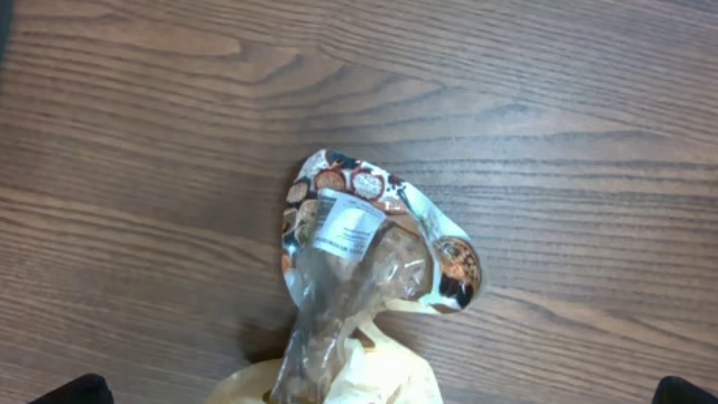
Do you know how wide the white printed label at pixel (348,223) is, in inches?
About 1.4 in.
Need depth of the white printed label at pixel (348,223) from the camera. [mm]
About 290 mm.
